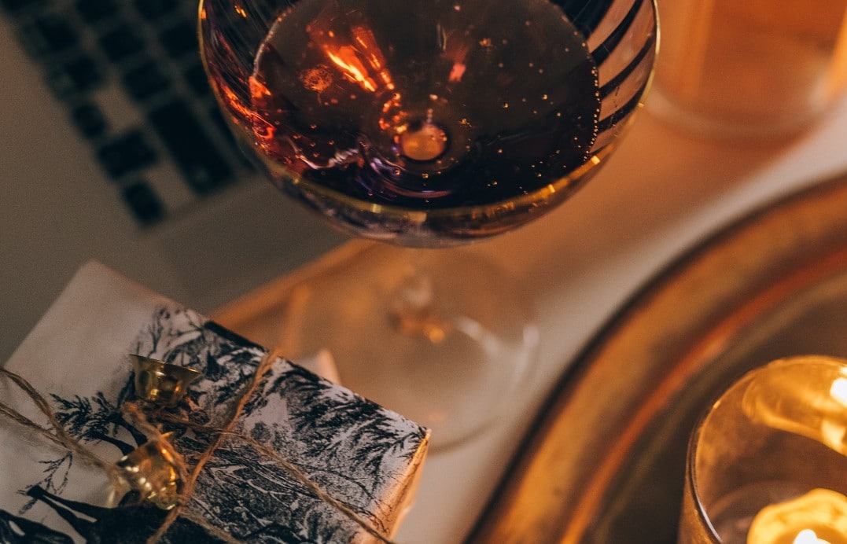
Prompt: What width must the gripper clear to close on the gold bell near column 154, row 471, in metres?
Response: 0.014 meters

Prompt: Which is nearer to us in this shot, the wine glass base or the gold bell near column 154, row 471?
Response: The gold bell

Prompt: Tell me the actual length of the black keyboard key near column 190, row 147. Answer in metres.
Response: 0.027 meters

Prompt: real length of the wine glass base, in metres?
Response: 0.069 meters

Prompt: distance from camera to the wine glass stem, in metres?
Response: 0.410 meters

